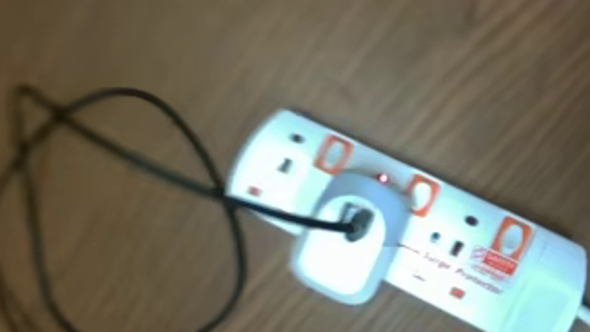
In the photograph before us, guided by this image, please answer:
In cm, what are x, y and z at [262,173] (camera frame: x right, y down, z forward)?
(-1.9, 0.5, 34.8)

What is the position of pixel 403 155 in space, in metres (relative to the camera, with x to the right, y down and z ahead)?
(0.065, -0.006, 0.353)

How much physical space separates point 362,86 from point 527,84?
3.68 inches

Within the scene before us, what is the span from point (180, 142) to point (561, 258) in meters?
0.24

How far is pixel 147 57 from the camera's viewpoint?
394 mm

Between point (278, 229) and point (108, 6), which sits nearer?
point (278, 229)

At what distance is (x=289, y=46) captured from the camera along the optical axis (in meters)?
0.37

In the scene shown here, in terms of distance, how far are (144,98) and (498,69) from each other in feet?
0.73

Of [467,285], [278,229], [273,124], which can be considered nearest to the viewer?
[467,285]

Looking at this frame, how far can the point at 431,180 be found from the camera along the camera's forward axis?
1.079 feet

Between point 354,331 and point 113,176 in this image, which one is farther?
point 113,176

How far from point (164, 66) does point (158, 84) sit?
12 millimetres

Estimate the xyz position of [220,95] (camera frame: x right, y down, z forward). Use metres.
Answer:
(-0.048, -0.045, 0.382)

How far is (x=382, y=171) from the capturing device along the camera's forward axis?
333mm

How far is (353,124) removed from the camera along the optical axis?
0.36 m

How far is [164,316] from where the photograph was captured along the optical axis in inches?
15.54

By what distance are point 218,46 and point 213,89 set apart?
0.091 ft

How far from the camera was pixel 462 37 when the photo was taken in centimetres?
34.4

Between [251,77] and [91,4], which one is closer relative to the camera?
[251,77]

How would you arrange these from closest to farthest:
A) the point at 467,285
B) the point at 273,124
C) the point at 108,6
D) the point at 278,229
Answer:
the point at 467,285
the point at 273,124
the point at 278,229
the point at 108,6

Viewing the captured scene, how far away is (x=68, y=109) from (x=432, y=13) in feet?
0.82

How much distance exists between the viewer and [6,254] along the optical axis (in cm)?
42.7

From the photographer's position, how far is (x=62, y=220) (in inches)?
16.30
